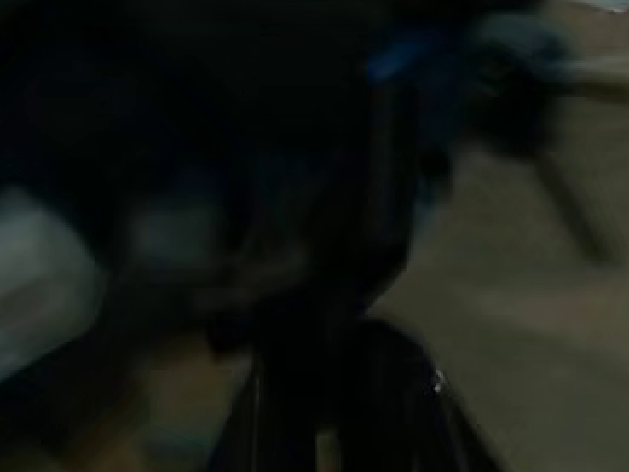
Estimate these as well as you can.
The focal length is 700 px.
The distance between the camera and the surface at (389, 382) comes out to 3 inches.
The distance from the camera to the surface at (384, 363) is 3 inches.
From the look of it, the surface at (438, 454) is 3 inches from the camera.
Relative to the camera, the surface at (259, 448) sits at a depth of 3 inches.
